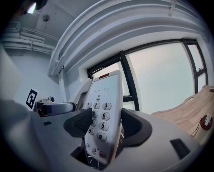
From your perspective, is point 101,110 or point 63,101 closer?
point 101,110

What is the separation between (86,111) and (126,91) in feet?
3.167

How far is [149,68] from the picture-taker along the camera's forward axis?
733mm

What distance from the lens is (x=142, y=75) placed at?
804 mm

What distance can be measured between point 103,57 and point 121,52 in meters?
0.355

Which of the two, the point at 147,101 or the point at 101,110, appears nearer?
the point at 101,110

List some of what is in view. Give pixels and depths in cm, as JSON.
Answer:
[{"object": "keypad", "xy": [99, 115], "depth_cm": 9.1}]

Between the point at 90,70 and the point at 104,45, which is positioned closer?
the point at 104,45

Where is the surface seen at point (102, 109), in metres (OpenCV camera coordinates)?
(-0.010, 0.049, 0.094)

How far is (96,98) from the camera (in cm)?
11.0

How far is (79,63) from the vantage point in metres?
1.010

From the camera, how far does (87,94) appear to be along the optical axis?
0.125 m

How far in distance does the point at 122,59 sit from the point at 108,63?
0.302 metres

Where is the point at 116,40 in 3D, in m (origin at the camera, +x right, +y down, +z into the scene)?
(0.137, -0.681, 0.629)

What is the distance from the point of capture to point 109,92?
0.103m

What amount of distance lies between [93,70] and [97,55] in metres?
0.429

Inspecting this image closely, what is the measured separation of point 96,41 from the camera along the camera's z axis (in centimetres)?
74.0

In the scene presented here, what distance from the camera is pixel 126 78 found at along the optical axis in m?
0.877
